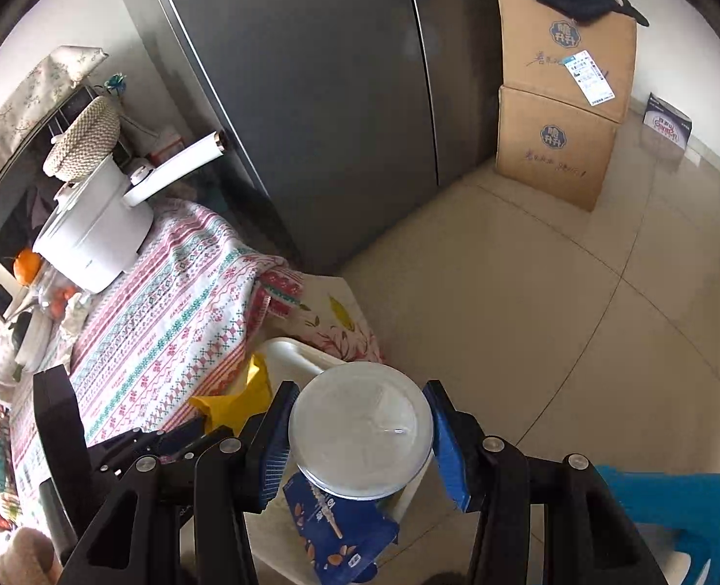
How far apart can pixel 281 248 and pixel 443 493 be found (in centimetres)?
56.5

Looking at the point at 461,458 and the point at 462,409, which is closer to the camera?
the point at 461,458

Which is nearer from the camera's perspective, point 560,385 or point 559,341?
point 560,385

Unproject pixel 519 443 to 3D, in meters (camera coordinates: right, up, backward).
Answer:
(0.275, -0.254, -0.413)

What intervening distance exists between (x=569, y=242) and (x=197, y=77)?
0.841 metres

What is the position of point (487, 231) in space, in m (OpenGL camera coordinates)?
(0.312, 0.153, -0.681)

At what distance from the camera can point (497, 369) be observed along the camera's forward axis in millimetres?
497

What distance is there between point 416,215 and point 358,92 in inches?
14.96

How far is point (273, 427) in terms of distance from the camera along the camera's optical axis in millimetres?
81

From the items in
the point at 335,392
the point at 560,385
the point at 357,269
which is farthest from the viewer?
the point at 357,269

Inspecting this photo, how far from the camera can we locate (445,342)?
0.551 m

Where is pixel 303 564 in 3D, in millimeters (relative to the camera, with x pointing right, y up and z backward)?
(-57, -262, -198)

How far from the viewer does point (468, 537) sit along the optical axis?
34.0cm

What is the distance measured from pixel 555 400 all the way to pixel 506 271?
29.9 centimetres

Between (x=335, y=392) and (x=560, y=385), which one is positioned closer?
(x=335, y=392)

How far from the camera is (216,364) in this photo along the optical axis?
270 millimetres

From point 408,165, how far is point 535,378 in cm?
51.4

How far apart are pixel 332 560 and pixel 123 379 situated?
0.325 meters

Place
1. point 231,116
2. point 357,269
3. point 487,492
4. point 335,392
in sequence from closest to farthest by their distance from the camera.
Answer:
point 487,492
point 335,392
point 231,116
point 357,269

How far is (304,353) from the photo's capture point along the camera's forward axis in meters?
0.307

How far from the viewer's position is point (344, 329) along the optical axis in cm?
40.9

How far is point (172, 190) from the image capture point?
1.912 ft

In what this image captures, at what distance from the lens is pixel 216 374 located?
0.886 feet
